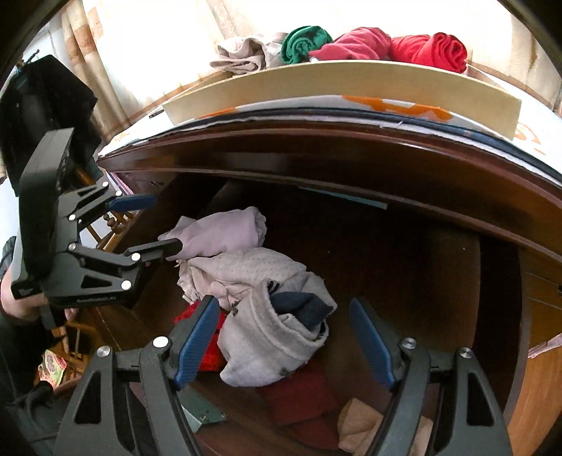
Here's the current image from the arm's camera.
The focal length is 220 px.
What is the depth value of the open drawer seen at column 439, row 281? around 187 mm
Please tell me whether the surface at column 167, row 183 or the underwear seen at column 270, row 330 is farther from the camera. the surface at column 167, row 183
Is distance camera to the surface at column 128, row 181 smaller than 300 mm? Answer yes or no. no
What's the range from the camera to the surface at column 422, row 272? around 199 mm
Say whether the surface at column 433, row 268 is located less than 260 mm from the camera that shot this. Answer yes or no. yes
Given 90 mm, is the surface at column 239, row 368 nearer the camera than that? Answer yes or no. no
